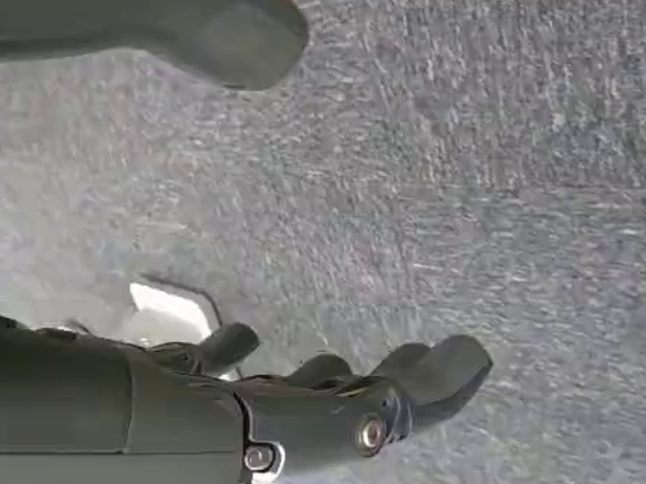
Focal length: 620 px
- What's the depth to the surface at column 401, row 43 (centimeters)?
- roughly 69.1 centimeters
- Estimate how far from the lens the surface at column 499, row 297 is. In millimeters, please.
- roughly 773 millimeters
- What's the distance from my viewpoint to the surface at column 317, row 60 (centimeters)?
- roughly 77.6 centimeters
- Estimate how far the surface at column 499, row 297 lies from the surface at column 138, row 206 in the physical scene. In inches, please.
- roughly 30.1 inches
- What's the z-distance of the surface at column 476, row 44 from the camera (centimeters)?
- roughly 63.6 centimeters
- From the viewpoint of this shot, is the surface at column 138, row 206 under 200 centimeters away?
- yep
